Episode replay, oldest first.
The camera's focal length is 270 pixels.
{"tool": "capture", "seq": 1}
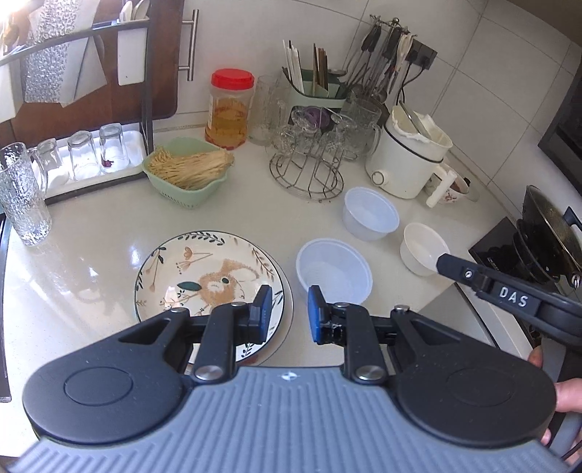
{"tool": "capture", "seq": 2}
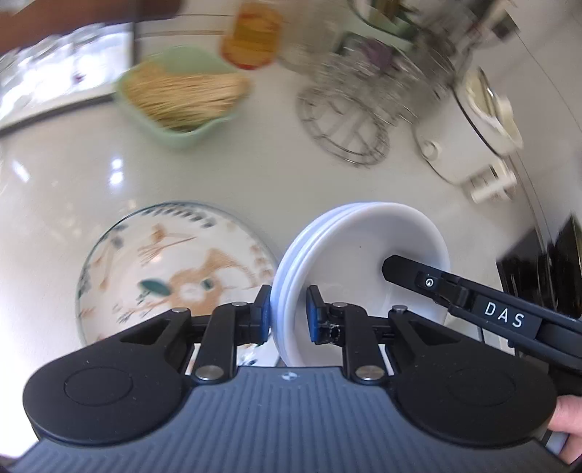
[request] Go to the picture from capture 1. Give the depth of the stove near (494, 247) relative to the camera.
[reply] Approximately 627 mm.
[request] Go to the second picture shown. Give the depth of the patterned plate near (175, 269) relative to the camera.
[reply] Maybe 228 mm.
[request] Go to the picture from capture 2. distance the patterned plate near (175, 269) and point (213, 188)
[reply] About 110 mm, straight-line.
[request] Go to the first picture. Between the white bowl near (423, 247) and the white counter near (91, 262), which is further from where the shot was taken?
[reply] My answer is the white bowl.
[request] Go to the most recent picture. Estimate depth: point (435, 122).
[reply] Looks like 431 mm.
